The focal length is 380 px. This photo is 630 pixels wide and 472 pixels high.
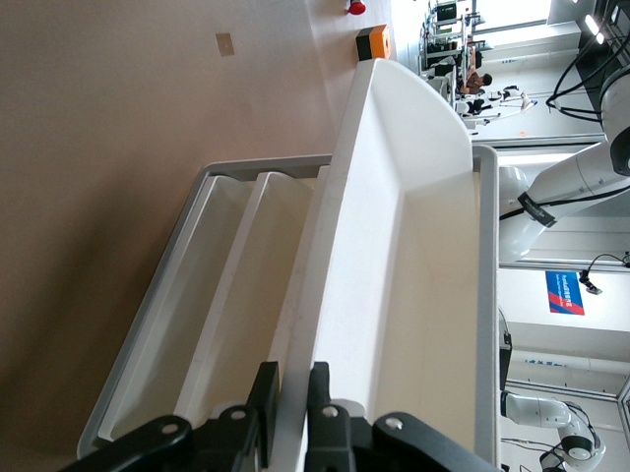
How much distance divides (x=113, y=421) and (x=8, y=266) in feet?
0.433

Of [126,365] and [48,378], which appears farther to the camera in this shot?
[126,365]

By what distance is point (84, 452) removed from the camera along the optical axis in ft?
0.913

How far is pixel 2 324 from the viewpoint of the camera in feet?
0.769

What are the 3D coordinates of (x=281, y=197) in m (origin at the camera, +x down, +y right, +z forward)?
(-0.038, -0.033, 0.337)

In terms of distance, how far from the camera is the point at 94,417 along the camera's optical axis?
0.943ft

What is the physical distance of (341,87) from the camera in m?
0.829

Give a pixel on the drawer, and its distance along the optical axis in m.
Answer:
[404, 257], 0.340 m

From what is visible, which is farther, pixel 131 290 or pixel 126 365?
pixel 131 290

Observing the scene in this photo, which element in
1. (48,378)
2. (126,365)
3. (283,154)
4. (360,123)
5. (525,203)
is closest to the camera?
(360,123)

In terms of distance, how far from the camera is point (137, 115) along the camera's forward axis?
0.325 metres

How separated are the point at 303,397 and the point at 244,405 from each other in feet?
0.088

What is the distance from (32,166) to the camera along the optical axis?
24.9 cm

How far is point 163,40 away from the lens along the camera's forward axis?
13.83 inches

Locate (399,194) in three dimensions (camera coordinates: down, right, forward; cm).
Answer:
(-4.1, 7.2, 33.8)

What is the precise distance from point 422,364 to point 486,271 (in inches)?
3.46

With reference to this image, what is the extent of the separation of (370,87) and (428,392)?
0.734 feet

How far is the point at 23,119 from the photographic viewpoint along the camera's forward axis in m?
0.243
